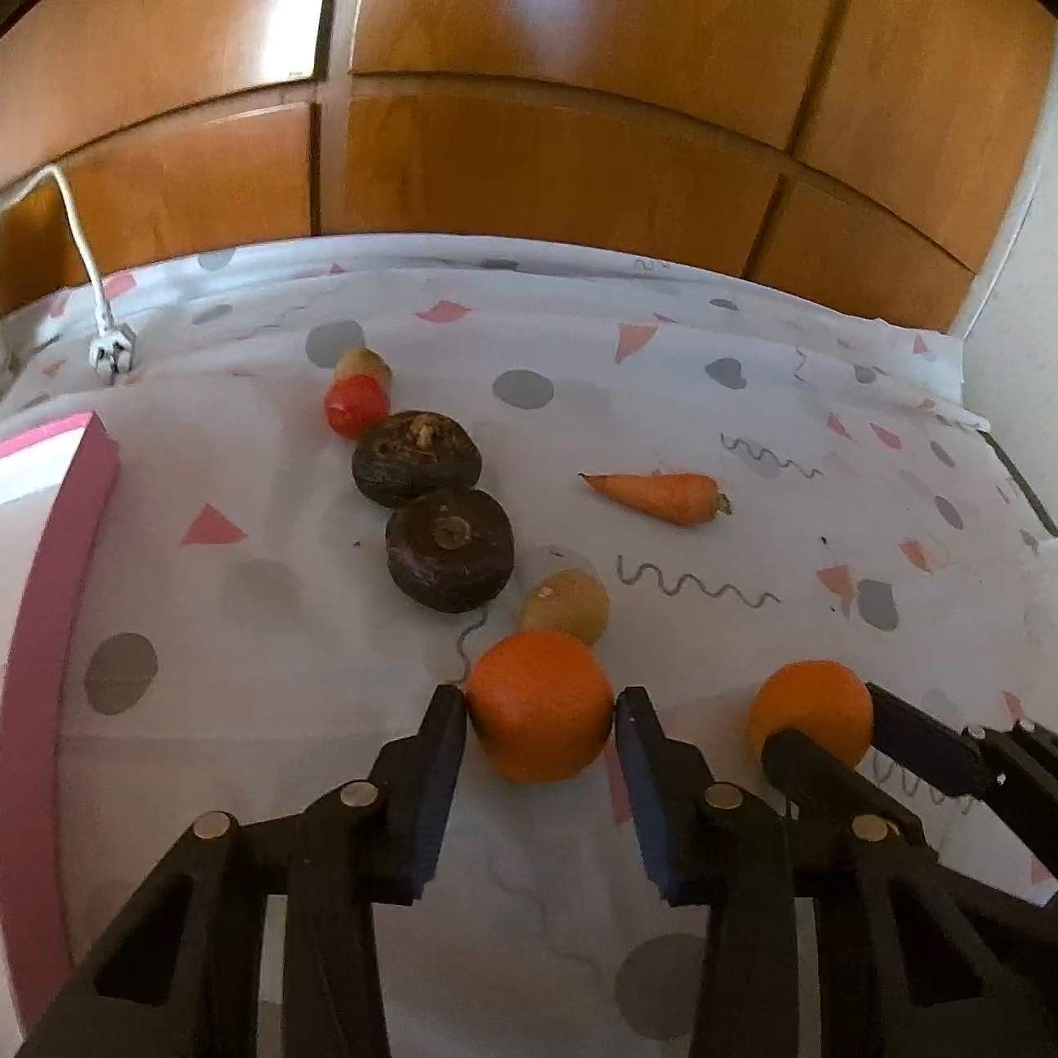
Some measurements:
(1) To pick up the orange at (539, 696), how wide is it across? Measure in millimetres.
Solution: Around 34 mm.
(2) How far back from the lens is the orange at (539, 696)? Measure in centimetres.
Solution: Around 11.1 cm.
